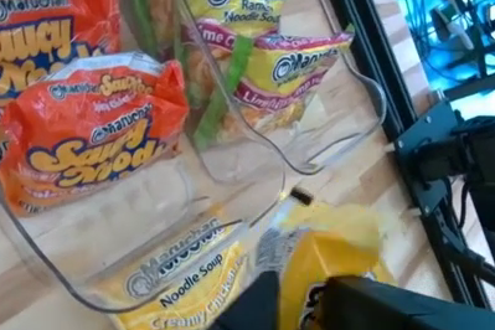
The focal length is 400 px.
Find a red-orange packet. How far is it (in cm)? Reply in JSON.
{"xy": [94, 119], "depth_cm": 21.4}
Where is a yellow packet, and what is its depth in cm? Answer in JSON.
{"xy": [321, 241], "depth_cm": 10.3}
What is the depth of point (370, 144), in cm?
59.1
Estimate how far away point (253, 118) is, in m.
0.36
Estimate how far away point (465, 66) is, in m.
2.38
